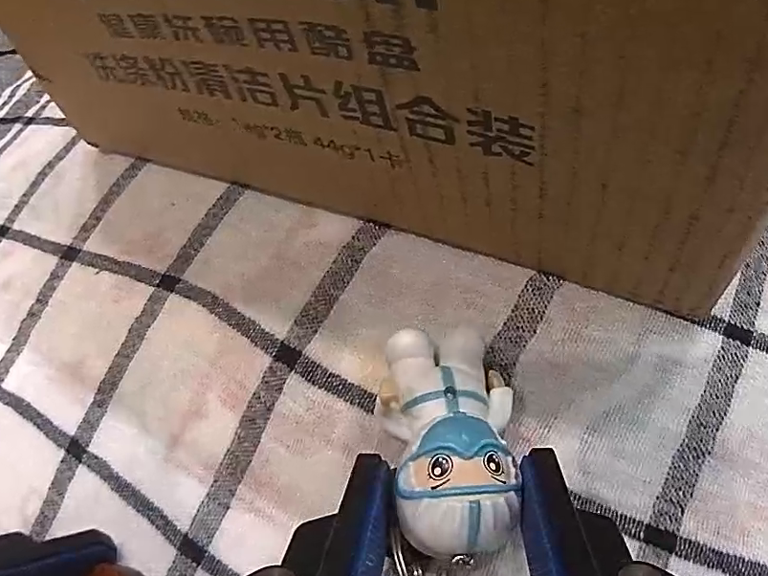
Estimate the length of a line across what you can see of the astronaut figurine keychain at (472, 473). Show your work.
Actual size ≈ 2.5 cm
Opposite edges: (394, 480), (518, 470)
Size in the image = sqrt((518 - 394)^2 + (480 - 470)^2) = 124 px
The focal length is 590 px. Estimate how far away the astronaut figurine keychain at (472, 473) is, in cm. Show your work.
Depth = focal length * actual size / size in the image = 590 * 2.5 / 124 = 11.9 cm
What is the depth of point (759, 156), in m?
0.084
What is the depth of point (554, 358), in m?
0.145
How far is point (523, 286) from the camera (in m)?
0.154
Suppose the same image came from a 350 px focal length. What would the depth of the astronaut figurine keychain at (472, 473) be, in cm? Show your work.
Depth = focal length * actual size / size in the image = 350 * 2.5 / 124 = 7.1 cm
